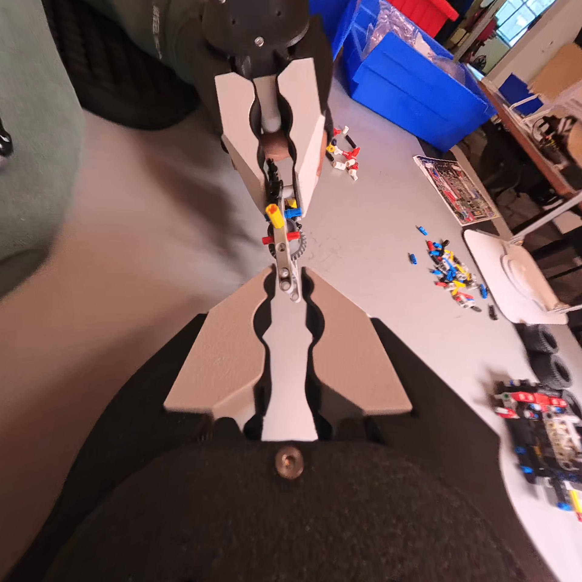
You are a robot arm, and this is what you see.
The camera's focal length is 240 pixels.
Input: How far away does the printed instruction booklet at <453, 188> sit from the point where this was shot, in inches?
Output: 19.3
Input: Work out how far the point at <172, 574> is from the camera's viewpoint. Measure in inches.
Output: 1.5
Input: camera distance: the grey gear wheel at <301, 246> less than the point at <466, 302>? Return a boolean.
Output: True
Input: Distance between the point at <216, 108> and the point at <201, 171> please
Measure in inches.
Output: 3.1
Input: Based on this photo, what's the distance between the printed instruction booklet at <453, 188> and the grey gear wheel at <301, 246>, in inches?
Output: 19.0
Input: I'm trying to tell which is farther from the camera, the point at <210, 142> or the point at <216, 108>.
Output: point at <210, 142>
